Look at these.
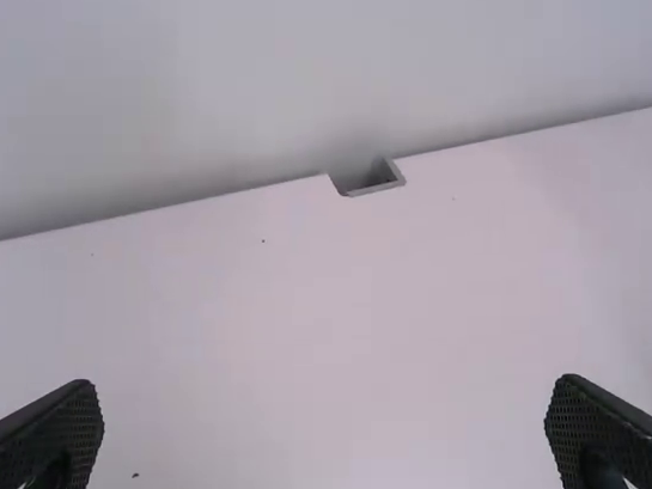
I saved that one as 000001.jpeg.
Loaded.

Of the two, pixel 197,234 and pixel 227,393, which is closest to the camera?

pixel 227,393

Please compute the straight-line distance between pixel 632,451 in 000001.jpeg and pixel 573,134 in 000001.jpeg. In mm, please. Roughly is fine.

515 mm

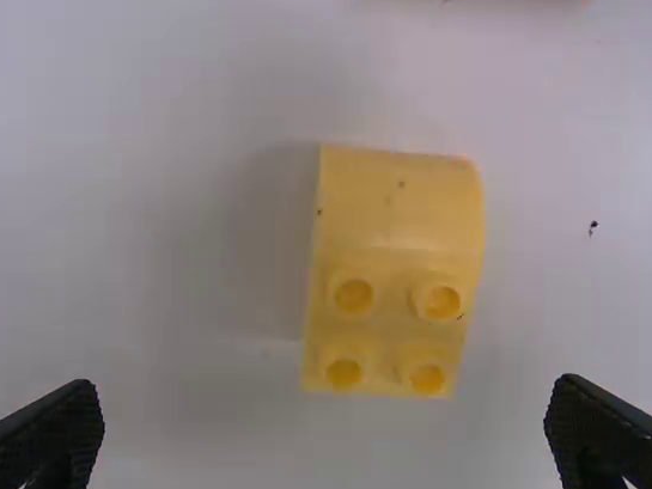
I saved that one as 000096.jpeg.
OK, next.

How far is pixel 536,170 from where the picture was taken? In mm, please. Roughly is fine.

103 mm

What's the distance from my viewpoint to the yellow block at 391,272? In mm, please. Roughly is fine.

84 mm

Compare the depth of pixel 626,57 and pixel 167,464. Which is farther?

pixel 167,464

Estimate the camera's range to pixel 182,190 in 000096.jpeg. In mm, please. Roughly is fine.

101 mm

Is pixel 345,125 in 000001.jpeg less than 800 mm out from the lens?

yes

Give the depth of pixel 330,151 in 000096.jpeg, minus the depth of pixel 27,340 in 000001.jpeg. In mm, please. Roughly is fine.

-196 mm

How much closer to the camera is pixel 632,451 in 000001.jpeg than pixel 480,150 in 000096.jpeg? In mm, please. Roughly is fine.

30 mm

